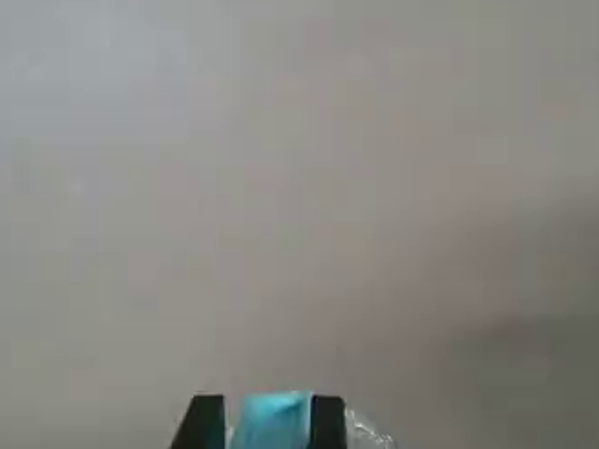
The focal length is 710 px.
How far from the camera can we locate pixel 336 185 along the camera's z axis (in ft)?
1.402

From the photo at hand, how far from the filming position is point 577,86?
41.2 cm

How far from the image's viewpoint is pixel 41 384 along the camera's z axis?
455mm

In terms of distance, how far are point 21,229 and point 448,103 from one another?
272mm

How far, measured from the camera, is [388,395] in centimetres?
44.7

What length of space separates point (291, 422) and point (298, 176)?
0.272 m

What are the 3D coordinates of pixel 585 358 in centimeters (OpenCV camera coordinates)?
(17.7, 8.3, 43.8)

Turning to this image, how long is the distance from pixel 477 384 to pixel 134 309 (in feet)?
0.719

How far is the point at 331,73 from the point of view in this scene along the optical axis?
41.7 cm

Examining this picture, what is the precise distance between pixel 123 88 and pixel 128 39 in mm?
29

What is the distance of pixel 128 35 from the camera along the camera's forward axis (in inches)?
16.46

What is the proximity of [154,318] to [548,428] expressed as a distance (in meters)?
0.257

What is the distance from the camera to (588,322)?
0.434 meters

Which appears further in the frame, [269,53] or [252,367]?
[252,367]

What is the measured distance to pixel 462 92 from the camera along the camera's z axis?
1.362ft

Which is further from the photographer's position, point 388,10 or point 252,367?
point 252,367

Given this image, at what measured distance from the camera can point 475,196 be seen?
0.425m

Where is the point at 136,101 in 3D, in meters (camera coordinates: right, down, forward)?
(-0.098, -0.074, 0.424)

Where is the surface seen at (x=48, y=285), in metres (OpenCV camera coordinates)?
(-0.157, 0.038, 0.445)

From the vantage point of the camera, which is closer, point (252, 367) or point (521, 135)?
point (521, 135)

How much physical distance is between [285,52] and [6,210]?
0.649 feet
